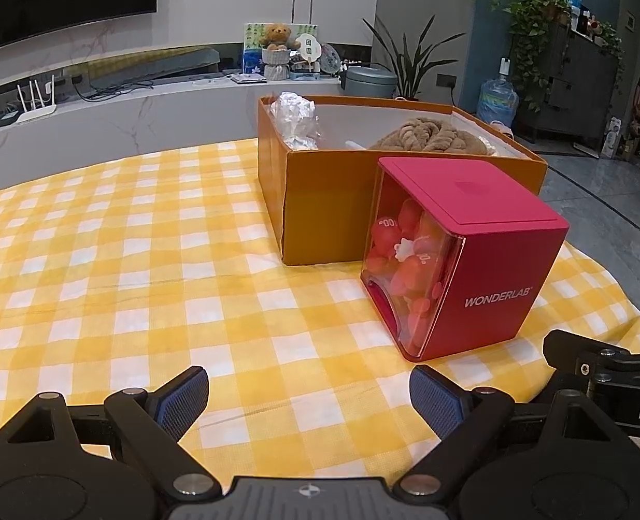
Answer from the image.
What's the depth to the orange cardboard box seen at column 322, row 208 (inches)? 13.1 in
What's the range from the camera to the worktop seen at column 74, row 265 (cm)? 33.4 cm
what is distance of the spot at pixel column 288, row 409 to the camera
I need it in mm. 237 mm
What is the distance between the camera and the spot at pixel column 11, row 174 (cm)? 128.9 cm
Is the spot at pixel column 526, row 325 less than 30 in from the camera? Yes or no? yes
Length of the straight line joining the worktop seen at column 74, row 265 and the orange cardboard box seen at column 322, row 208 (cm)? 25.2 cm
